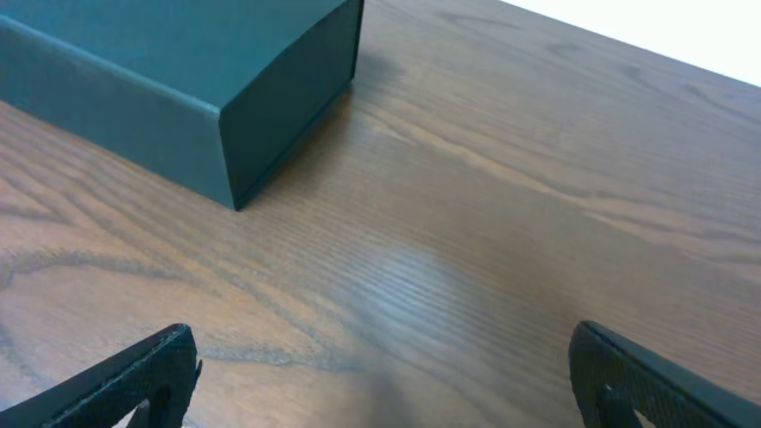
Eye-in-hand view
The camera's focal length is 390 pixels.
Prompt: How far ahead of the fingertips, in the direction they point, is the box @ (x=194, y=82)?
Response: Around 13.4 cm

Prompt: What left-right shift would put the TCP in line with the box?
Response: Left 9.4 cm

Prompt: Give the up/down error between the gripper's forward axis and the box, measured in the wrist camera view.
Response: Up 5.0 cm

